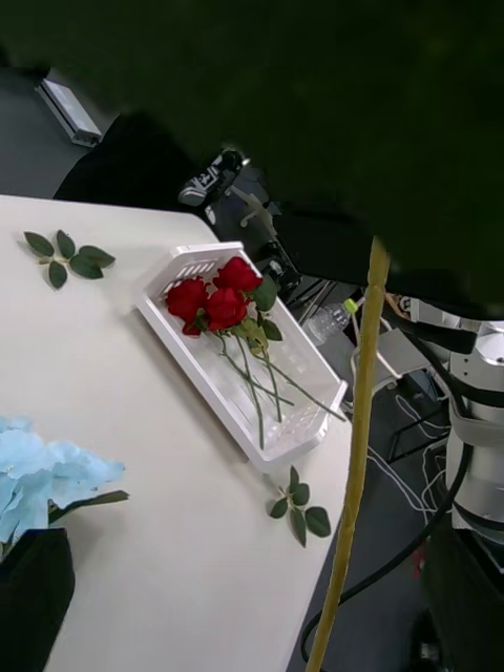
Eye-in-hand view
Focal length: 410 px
Does point (282, 314) appear closer to the camera than point (384, 637) in this picture? Write 1 for yes and 0 for no.
Answer: 1
Distance to point (385, 605) exceeds distance to point (110, 499) by how much? (in m)
Answer: 1.602 m
Determine whether point (96, 574) or point (429, 400) is closer to the camera.
Answer: point (96, 574)
